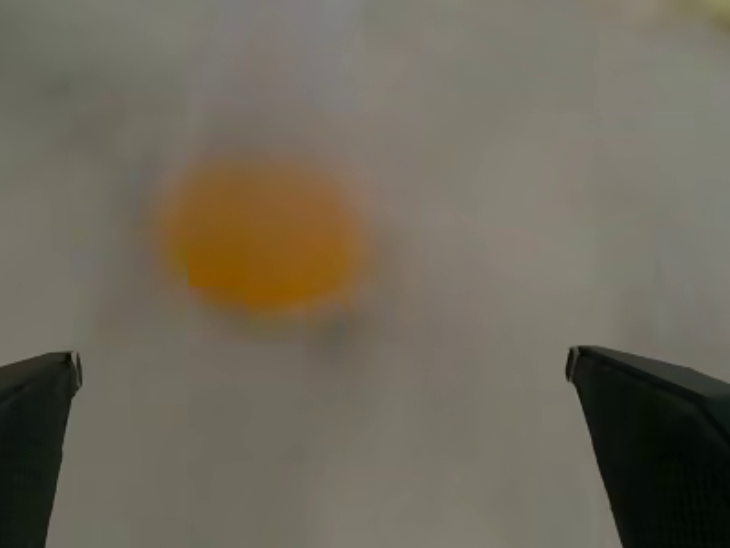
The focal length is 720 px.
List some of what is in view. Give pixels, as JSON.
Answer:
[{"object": "liquid", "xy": [263, 229]}]

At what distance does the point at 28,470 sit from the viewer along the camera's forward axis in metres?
0.08

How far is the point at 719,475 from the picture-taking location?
2.83 inches

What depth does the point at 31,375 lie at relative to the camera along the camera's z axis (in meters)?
0.08

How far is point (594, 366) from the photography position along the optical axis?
10.1 centimetres

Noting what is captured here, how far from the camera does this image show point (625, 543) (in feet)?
0.29
